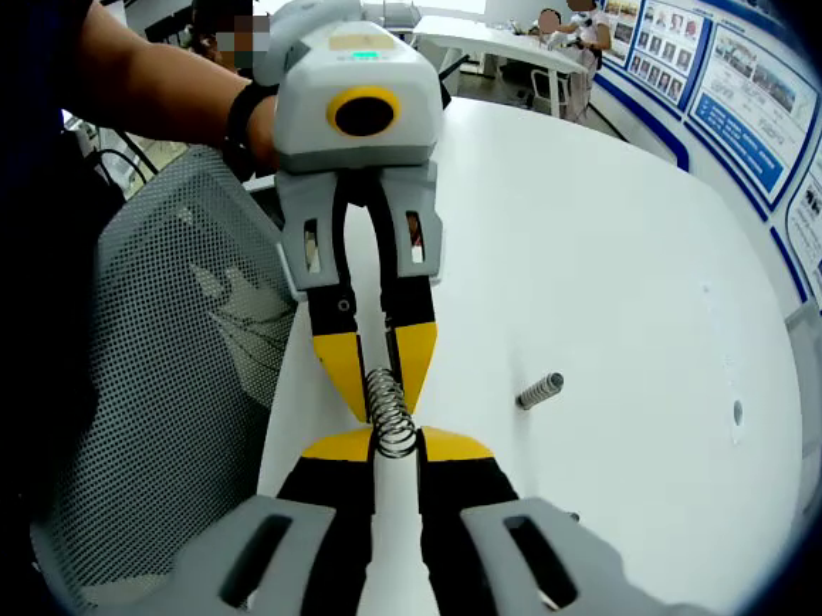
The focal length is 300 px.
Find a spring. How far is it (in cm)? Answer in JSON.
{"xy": [391, 420], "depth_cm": 12.0}
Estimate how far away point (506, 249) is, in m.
0.312
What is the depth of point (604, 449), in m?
0.191
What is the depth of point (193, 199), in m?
0.184
